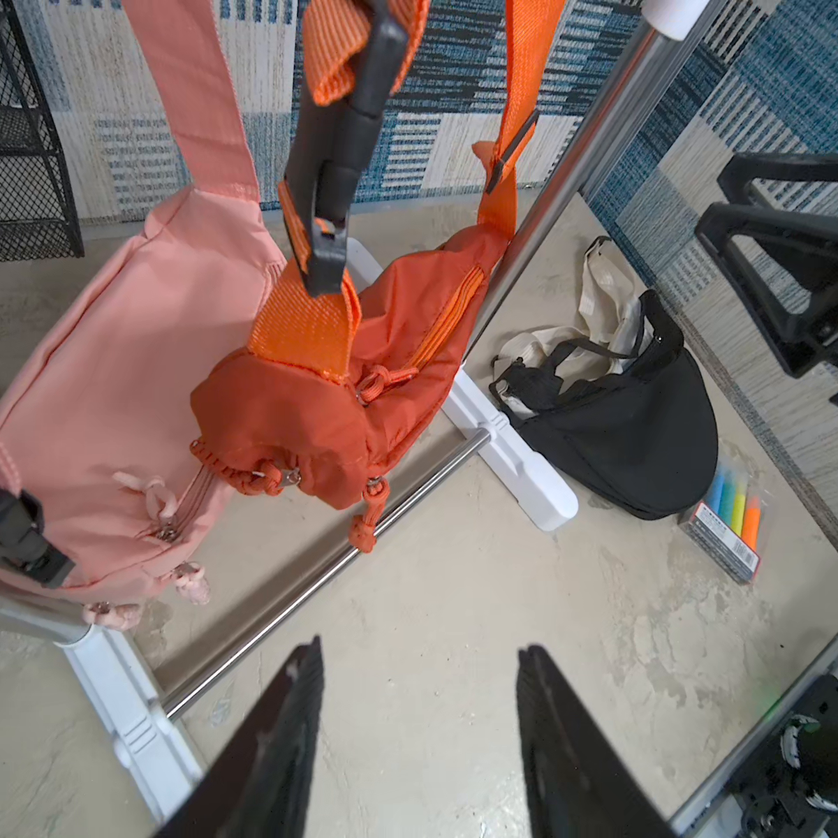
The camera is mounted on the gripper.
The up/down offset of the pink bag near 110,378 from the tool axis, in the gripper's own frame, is 3.4 centimeters down.
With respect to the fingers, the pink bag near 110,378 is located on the left.
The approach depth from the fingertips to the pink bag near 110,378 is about 21.8 centimeters.
